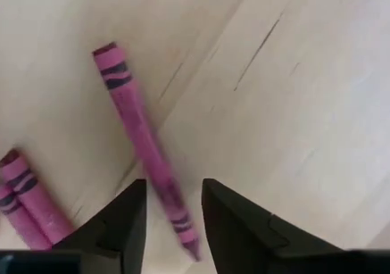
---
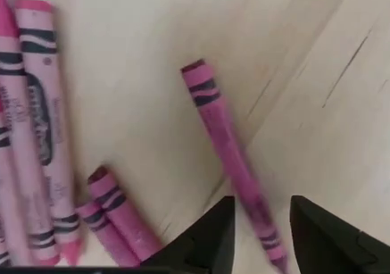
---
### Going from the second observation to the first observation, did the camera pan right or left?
right

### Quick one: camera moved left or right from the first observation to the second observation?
left

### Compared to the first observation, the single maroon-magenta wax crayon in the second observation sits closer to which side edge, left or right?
right

